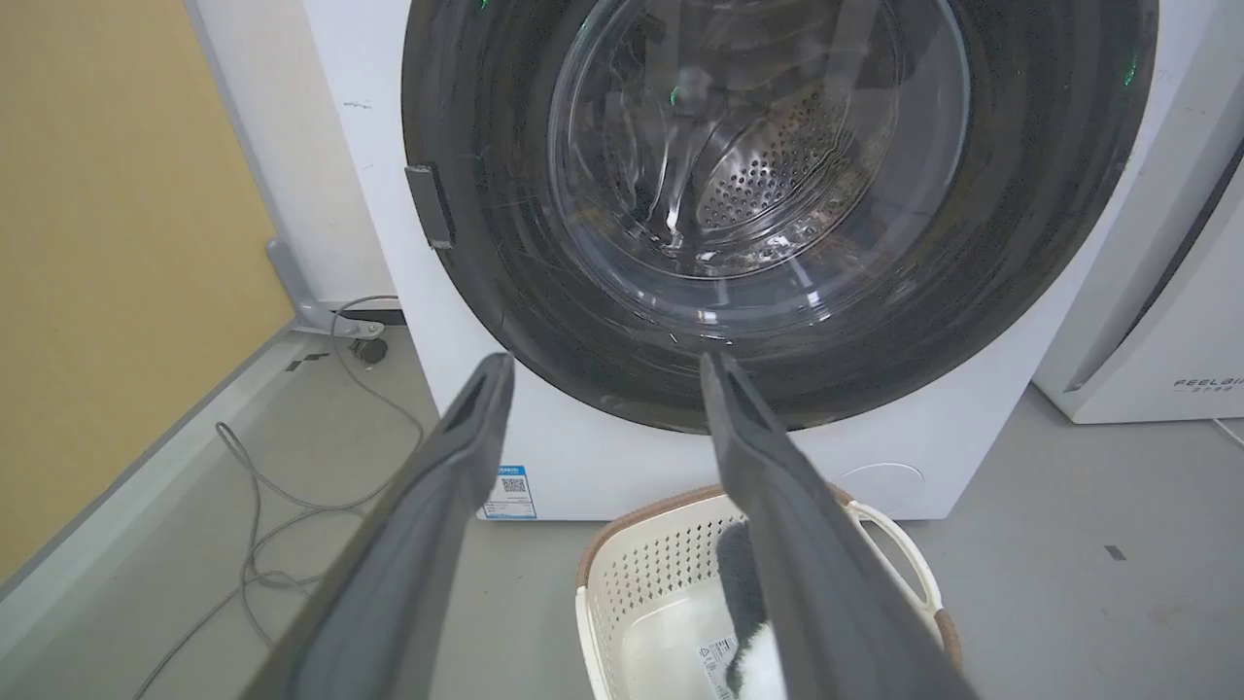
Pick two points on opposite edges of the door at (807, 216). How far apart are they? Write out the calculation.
Physical size ≈ 48.7 cm
Edges: (419, 216), (1097, 216)
Size in pixels = 1097 - 419 = 678 px
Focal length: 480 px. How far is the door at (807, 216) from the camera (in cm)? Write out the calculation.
Depth = focal length · physical size / size in pixels = 480 · 48.7 / 678 = 34.5 cm
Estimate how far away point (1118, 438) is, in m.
0.702
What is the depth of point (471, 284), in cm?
38.8
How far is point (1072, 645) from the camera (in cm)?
48.4
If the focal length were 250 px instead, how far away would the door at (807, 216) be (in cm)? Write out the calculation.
Depth = focal length · physical size / size in pixels = 250 · 48.7 / 678 = 18.0 cm
